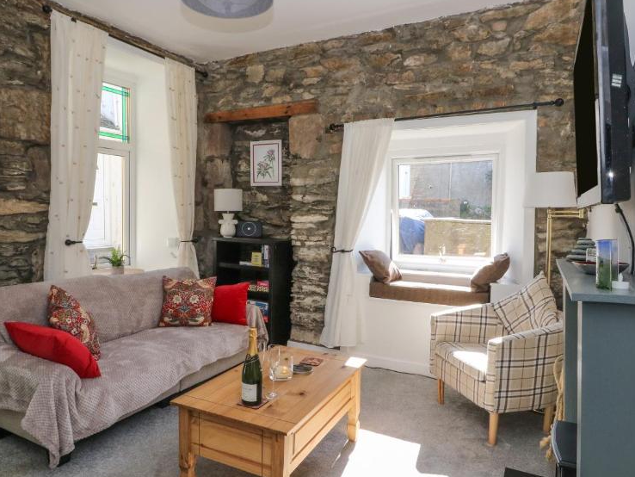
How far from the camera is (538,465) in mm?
2567

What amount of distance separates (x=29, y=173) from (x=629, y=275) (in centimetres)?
339

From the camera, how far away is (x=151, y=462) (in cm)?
243

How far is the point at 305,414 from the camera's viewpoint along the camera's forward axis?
208 cm

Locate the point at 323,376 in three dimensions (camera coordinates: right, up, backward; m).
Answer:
(0.03, -0.72, -2.54)

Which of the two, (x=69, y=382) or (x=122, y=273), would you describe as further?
(x=122, y=273)

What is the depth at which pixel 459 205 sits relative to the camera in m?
4.44

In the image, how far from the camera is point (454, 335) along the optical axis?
11.0 ft

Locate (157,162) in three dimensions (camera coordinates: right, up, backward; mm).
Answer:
(-1545, 731, -4561)

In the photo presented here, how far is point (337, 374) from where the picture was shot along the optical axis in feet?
8.49

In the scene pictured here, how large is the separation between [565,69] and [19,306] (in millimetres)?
3831

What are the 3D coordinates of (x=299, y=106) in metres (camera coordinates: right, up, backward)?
(-0.17, 1.16, -4.24)

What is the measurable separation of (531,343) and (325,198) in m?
2.09

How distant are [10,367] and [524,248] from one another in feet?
10.8

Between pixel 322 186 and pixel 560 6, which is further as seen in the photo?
pixel 322 186

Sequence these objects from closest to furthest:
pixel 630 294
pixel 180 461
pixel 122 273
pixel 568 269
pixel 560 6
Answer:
pixel 630 294 < pixel 568 269 < pixel 180 461 < pixel 560 6 < pixel 122 273

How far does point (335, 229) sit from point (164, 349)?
5.84 ft

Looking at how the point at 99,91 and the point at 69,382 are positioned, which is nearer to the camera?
the point at 69,382

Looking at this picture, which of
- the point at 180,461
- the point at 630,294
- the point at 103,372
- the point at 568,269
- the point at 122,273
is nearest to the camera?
the point at 630,294

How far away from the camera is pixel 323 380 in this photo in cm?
247

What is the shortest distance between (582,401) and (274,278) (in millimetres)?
3267

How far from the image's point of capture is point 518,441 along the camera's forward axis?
9.29 feet

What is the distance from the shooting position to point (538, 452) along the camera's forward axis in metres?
2.71
